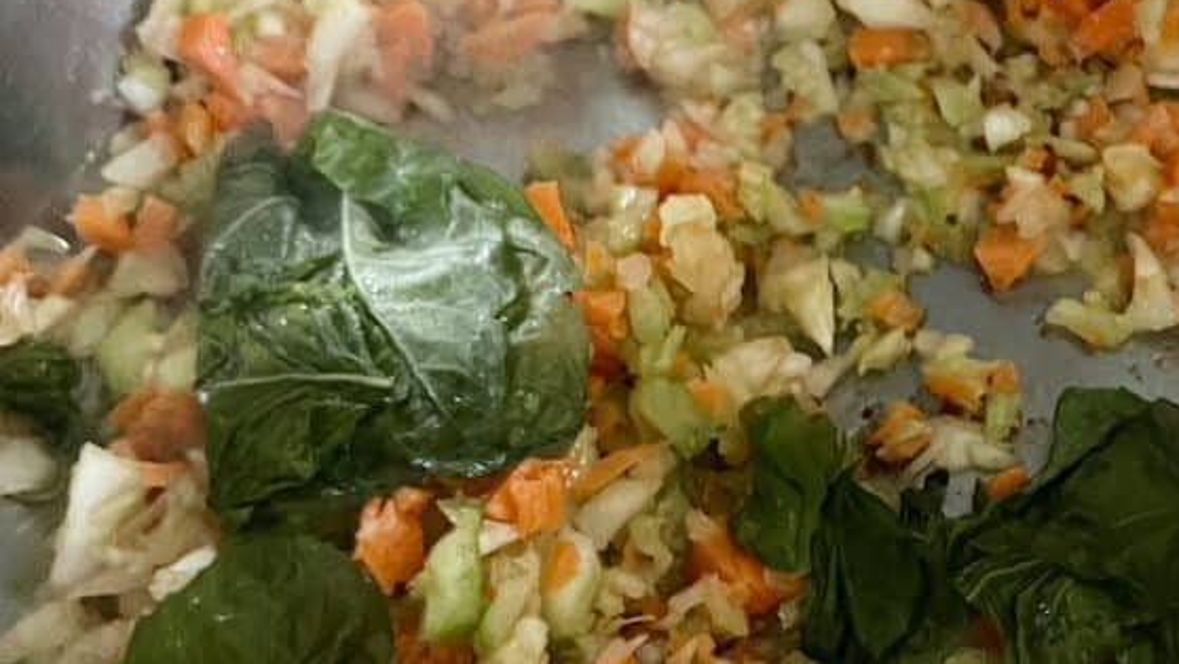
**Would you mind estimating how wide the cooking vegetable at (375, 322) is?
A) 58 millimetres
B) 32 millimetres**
A

